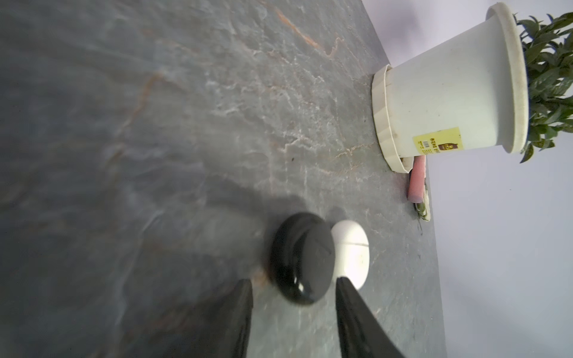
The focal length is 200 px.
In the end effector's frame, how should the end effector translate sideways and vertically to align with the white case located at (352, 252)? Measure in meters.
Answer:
Move the gripper 0.05 m right and 0.03 m down.
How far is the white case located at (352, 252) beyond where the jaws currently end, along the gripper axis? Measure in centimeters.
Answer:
Approximately 5 cm.
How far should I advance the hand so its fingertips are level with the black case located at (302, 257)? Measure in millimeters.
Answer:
Around 16 mm forward.
